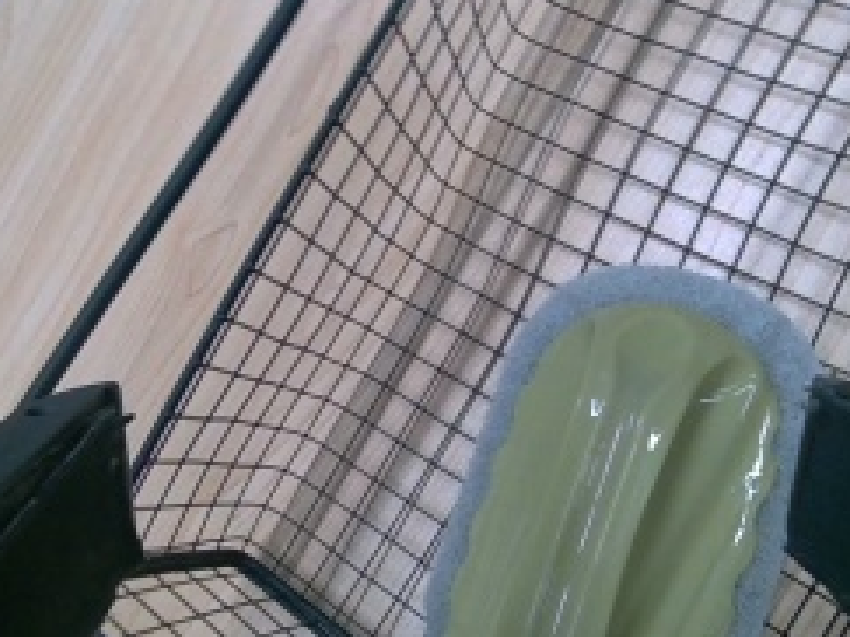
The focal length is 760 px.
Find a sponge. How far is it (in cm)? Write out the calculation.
Location: (610, 551)
Edge pixels: (464, 489), (775, 584)
Span in the image = sqrt((775 - 464)^2 + (584 - 489)^2) = 325 px
Physical span: about 7.5 cm
Depth = focal length * physical span / span in the image = 760 * 7.5 / 325 = 17.5 cm
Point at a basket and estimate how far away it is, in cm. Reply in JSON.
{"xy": [809, 127], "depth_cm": 20.5}
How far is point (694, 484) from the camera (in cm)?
17.1
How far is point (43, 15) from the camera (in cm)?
33.9
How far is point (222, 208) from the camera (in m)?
0.280
